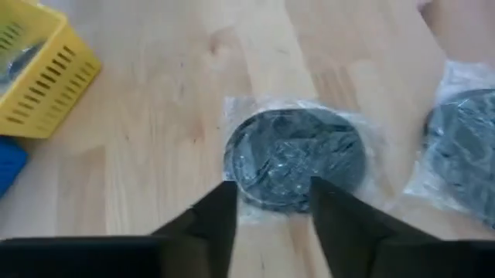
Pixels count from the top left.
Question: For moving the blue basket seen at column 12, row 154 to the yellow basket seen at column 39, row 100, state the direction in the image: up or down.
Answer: up

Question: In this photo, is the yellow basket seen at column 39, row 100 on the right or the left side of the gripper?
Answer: left

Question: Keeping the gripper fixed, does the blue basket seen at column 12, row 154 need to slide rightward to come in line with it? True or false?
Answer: True.

